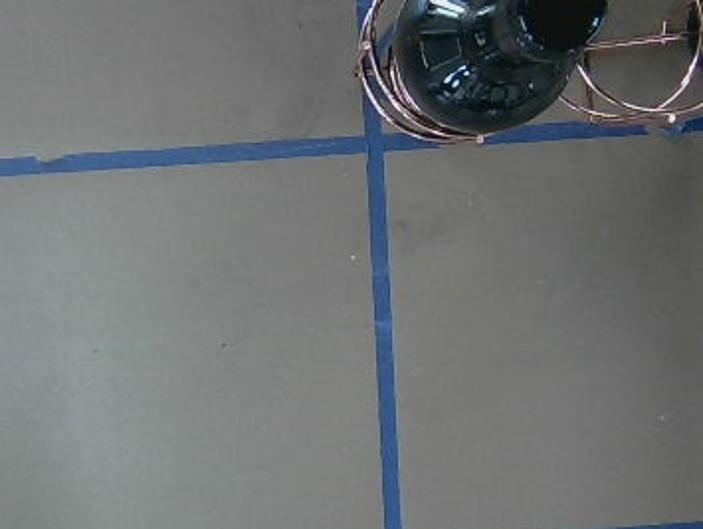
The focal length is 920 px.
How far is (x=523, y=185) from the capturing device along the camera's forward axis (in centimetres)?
52.2

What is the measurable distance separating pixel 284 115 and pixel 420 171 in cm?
8.3

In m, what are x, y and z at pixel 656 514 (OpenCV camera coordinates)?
(0.180, 0.148, 0.549)

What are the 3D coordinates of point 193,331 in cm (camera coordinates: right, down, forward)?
(-9.1, 3.9, 52.4)

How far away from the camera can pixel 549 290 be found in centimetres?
53.0

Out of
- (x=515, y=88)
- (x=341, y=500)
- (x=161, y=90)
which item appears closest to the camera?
(x=515, y=88)

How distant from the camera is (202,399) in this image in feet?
1.735

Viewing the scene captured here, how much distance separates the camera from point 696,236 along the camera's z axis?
20.85 inches

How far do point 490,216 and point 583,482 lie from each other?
0.167 meters

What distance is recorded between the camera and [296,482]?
0.537 metres

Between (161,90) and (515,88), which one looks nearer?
(515,88)

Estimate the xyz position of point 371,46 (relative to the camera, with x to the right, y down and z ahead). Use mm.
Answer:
(9, -97, 407)

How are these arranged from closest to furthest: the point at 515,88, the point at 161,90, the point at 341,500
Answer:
the point at 515,88, the point at 161,90, the point at 341,500

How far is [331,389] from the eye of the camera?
53.1 cm

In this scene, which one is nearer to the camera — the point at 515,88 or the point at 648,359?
the point at 515,88

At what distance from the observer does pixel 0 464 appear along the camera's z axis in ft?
1.733

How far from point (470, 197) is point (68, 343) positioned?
24.5 cm

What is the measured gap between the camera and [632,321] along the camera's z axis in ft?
1.753

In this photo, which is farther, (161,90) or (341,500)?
(341,500)

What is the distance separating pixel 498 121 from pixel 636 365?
0.790 ft

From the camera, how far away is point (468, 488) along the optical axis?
0.542 m

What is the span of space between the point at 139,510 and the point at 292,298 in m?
0.154

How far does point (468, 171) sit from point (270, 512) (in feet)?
0.752
